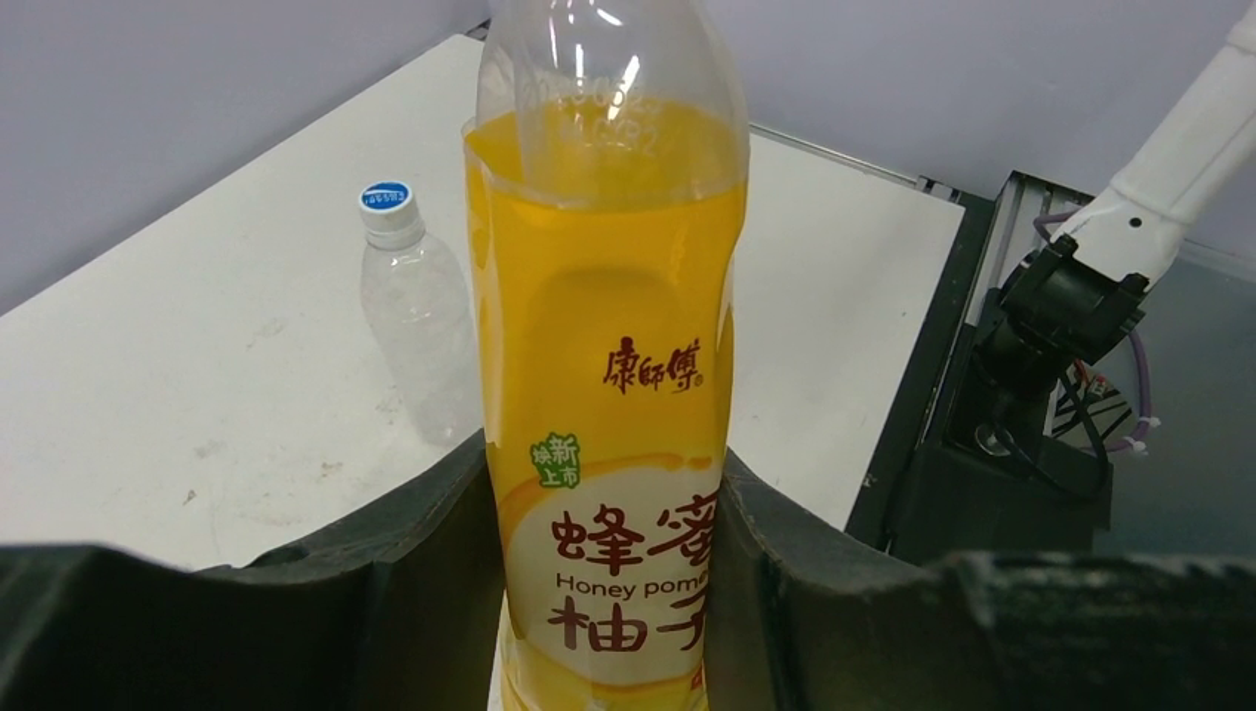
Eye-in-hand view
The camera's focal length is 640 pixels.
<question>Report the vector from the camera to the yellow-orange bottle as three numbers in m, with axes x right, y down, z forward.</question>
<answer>(-0.002, -0.028, 0.079)</answer>
